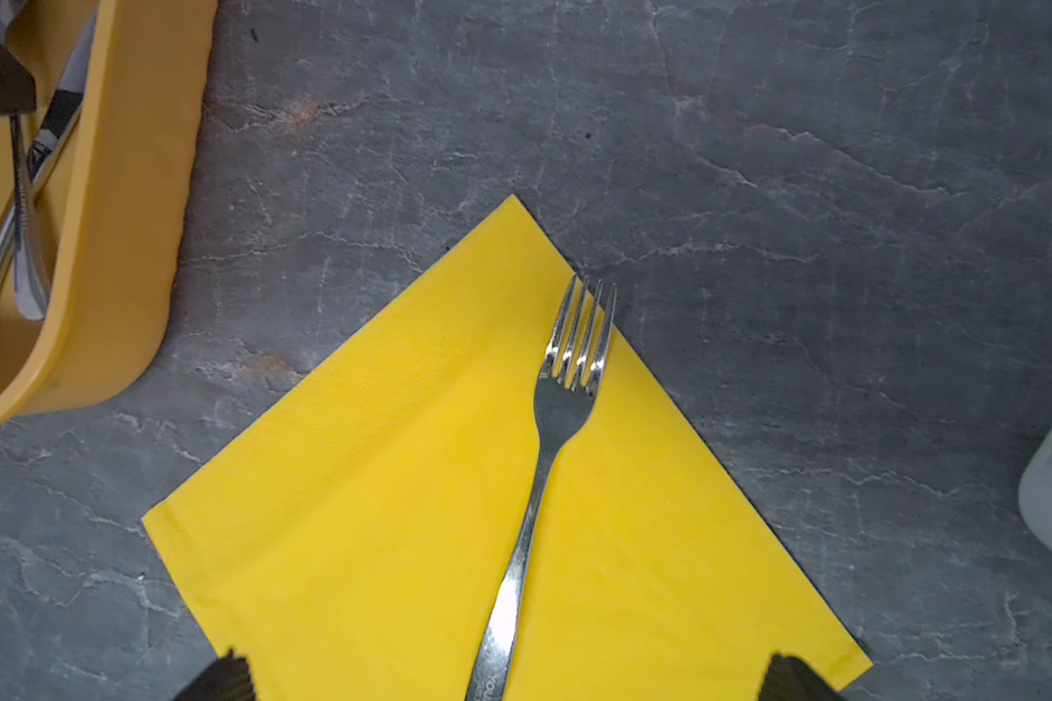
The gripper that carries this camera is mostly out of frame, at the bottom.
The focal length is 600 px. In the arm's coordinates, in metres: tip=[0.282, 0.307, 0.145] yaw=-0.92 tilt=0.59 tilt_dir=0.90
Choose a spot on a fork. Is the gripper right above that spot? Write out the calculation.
Fork: pixel (538, 501)
Going straight down, the gripper lands at: (555, 529)
Error right in the image ≈ -0.005 m
Error up in the image ≈ 0.010 m
Image right, in the arm's axes = (cos(yaw), sin(yaw)) = (cos(-0.92), sin(-0.92)) = (0.606, -0.796)
Image up, in the arm's axes = (-sin(yaw), cos(yaw)) = (0.796, 0.606)
Move = error right * image right + error up * image up = -0.005 * (0.606, -0.796) + 0.010 * (0.796, 0.606) = (0.005, 0.010) m
New position = tip + move = (0.282, 0.307) + (0.005, 0.010) = (0.287, 0.317) m
Length of the move = sqrt(0.005^2 + 0.010^2) = 0.011 m
Lined up (within 0.02 m)? 0.011 < 0.02, so yes
